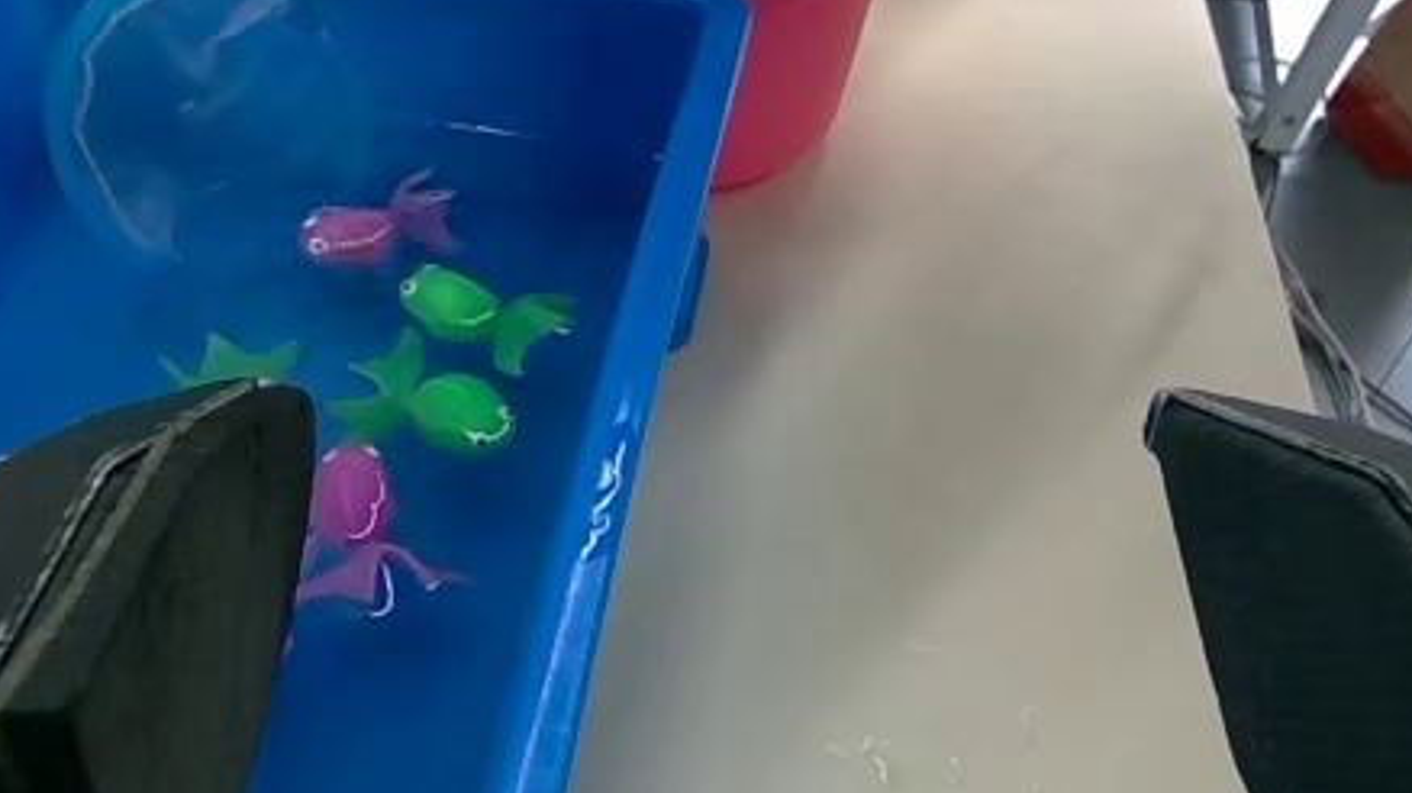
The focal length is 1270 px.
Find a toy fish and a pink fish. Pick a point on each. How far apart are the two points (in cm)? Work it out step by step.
Toy fish: pixel (459, 311), depth: about 25.5 cm
Pink fish: pixel (343, 236), depth: about 26.7 cm
Difference in the image plane: about 3.2 cm
Depth difference = 26.7 - 25.5 = 1.2 cm
Straight-line distance = sqrt(difference in the image plane^2 + depth difference^2) = sqrt(3.2^2 + 1.2^2) = 3.4 cm
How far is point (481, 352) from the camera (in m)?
0.259
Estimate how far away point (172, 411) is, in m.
0.079
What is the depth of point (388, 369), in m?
0.252
